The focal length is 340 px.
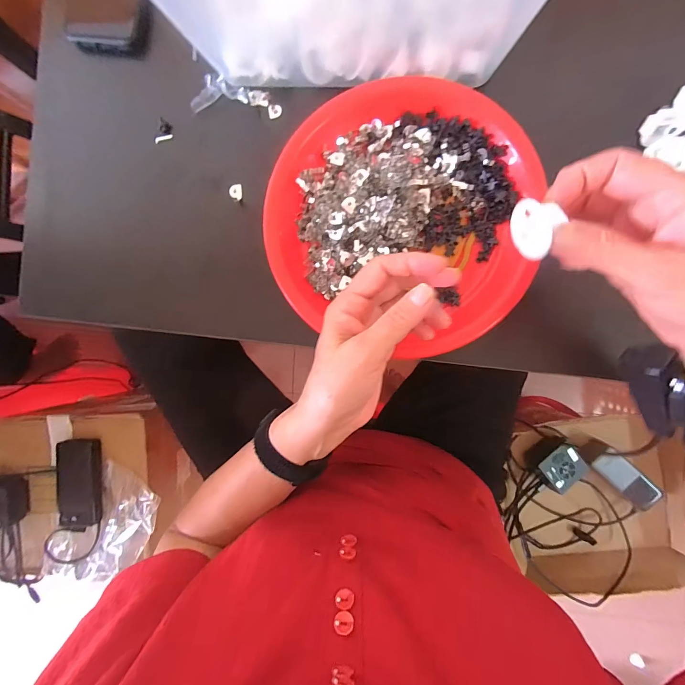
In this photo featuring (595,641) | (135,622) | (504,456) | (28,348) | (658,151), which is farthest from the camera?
(28,348)

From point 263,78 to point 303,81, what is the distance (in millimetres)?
36

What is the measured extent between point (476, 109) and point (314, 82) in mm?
147

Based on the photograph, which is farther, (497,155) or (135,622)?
(497,155)

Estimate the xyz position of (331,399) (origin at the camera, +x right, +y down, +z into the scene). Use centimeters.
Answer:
(-0.7, 3.7, 22.0)

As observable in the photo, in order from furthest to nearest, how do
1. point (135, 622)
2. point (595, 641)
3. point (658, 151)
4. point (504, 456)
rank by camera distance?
point (595, 641), point (504, 456), point (658, 151), point (135, 622)

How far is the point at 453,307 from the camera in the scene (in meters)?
0.303

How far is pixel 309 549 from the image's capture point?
264 millimetres

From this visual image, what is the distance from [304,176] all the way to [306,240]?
55 millimetres

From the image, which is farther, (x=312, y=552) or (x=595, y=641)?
(x=595, y=641)

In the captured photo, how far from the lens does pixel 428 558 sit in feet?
0.836

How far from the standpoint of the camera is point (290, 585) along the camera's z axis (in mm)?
236

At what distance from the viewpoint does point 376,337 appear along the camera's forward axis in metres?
0.212

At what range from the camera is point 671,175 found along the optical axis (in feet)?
0.561

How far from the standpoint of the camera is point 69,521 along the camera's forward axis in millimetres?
600

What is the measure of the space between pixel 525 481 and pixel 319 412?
23.70 inches

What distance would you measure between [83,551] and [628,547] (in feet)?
3.296

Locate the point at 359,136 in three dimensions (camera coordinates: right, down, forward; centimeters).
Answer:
(1.5, -18.6, 30.5)

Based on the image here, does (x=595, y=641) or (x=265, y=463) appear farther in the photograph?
(x=595, y=641)

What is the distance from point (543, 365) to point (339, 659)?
0.332 metres

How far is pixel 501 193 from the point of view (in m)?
0.286

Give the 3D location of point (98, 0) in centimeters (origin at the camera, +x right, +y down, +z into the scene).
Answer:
(-24.7, -34.6, 34.3)

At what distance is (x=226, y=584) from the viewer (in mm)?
241
